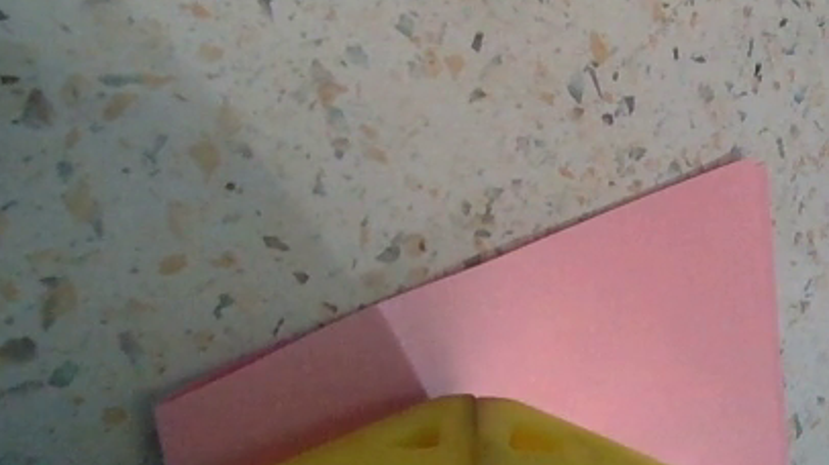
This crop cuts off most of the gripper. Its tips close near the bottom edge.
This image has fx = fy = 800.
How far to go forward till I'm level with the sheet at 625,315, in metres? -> 0.022 m ahead.
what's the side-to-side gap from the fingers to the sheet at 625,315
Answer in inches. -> Estimate: 0.8 in right.
